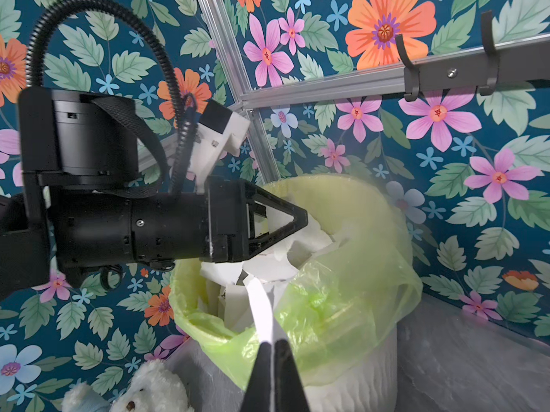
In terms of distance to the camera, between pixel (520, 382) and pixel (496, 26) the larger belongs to pixel (520, 382).
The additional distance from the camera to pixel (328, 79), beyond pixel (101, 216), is 0.236 m.
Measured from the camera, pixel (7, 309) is 0.431 m away.
